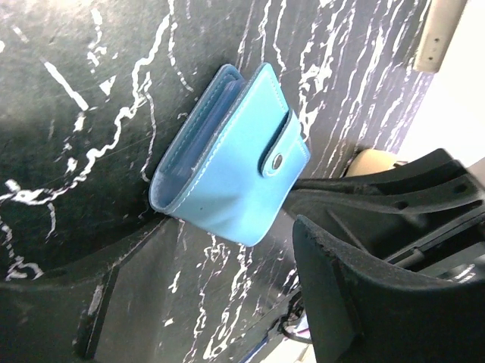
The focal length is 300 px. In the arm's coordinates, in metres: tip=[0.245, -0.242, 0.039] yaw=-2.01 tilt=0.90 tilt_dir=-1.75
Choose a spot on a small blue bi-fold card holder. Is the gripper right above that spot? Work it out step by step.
Small blue bi-fold card holder: pixel (231, 165)
Spot straight below the gripper: (223, 215)
Error right in the image ≈ 0.007 m
Error up in the image ≈ 0.028 m
Image right, in the arm's axes = (cos(yaw), sin(yaw)) = (cos(-2.01), sin(-2.01)) = (-0.425, -0.905)
Image up, in the arm's axes = (-sin(yaw), cos(yaw)) = (0.905, -0.425)
Move = error right × image right + error up × image up = 0.007 × (-0.425, -0.905) + 0.028 × (0.905, -0.425) = (0.022, -0.018) m
New position = tip + move = (0.245, -0.242) + (0.022, -0.018) = (0.267, -0.260) m
Distance to move = √(0.022² + (-0.018)²) = 0.028 m
Lined up (within 0.02 m)? 0.028 ≥ 0.02, so no
